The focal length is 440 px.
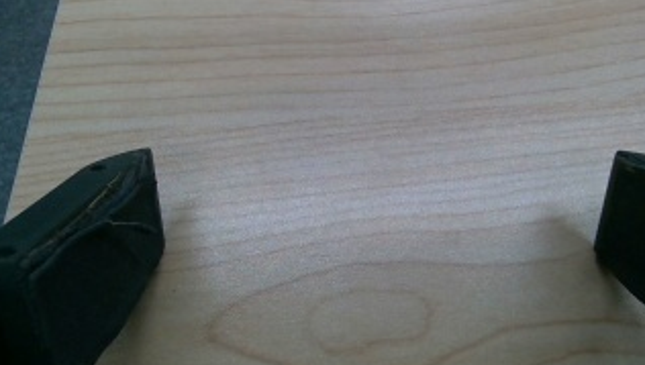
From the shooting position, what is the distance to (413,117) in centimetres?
10.8

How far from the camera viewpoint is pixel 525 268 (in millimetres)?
94

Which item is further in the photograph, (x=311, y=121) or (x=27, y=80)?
(x=27, y=80)

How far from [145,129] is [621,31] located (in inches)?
5.01

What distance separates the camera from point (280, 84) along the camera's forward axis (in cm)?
11.2

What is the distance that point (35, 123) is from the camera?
0.362 ft

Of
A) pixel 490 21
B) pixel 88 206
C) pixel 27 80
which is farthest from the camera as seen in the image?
pixel 27 80

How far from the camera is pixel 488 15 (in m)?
0.118

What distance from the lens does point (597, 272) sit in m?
0.093

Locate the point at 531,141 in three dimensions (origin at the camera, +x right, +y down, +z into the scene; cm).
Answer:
(5.0, -1.0, 10.4)

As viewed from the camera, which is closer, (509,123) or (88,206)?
(88,206)

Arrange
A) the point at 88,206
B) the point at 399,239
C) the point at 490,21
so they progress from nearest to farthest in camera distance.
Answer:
the point at 88,206 → the point at 399,239 → the point at 490,21

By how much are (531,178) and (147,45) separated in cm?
10.3

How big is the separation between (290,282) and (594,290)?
0.063m

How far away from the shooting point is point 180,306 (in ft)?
0.307

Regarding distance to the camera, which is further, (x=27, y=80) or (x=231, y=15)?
(x=27, y=80)

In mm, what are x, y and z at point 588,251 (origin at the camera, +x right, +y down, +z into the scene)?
(58, 15, 95)

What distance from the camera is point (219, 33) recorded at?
0.389ft

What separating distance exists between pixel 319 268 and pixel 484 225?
0.123 feet

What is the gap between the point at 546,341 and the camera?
0.291ft

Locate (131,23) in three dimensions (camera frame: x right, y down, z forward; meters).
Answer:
(-0.053, -0.044, 0.121)

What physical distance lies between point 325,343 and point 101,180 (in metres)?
0.052

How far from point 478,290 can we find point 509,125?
0.041m
